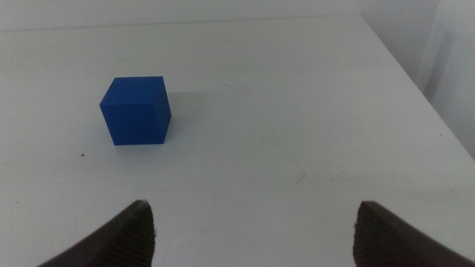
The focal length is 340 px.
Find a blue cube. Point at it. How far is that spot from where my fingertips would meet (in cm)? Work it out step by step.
Where the fingertips would meet: at (256, 222), depth ≈ 11.9 cm
Blue cube: at (136, 110), depth ≈ 31.9 cm
Ahead = object depth − fingertip depth = 31.9 − 11.9 = 20.0 cm
Right of the fingertips ≈ -10.2 cm
Down from the fingertips ≈ -5.3 cm
Straight-line distance = √(ahead² + right² + down²) = √(20.0² + (-10.2)² + (-5.3)²) = 23.1 cm
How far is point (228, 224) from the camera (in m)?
0.270
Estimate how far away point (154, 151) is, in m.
0.341
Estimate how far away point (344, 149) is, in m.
0.331
